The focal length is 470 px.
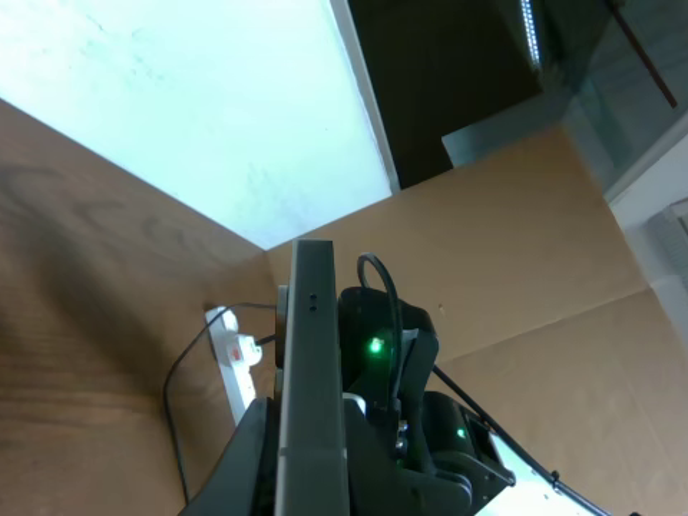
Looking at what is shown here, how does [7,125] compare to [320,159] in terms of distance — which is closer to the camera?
[7,125]

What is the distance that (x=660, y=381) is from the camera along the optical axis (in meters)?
0.919

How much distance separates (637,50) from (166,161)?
2.864m

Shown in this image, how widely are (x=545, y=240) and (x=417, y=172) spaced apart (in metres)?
0.319

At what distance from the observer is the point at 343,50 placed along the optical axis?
60.8 cm

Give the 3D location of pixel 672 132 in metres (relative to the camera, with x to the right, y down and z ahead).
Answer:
(1.600, -0.612, 2.340)

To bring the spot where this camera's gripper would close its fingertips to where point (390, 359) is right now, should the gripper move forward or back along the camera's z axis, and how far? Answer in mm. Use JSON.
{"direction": "forward", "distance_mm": 192}

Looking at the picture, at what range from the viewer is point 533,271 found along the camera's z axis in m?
1.004

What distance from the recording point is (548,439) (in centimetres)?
93.3

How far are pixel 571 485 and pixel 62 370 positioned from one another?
2.993 ft

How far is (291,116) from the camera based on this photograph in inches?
27.79

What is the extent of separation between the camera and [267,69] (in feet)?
1.927

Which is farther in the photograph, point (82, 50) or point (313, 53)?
point (313, 53)

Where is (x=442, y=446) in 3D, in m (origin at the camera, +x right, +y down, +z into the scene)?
(0.065, 0.126, 0.315)

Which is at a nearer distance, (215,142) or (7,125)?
(7,125)

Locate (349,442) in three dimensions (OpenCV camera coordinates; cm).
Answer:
(0.1, 2.9, 7.3)

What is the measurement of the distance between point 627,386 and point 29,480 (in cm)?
98.7

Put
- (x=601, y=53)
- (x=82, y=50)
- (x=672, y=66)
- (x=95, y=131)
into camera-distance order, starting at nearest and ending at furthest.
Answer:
(x=82, y=50) → (x=95, y=131) → (x=672, y=66) → (x=601, y=53)

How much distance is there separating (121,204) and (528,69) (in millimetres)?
865

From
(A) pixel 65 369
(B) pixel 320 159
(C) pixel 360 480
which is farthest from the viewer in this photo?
(B) pixel 320 159

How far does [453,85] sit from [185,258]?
0.624m

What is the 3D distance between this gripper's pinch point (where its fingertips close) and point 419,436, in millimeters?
239

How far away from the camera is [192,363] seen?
2.165 ft

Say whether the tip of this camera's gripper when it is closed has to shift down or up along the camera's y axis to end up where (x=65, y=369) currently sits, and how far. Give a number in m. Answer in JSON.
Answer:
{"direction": "down", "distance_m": 0.072}

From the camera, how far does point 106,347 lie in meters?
0.493

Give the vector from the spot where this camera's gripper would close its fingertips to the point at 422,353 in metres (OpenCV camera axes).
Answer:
(0.055, 0.026, 0.202)

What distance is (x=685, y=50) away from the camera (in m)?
2.373
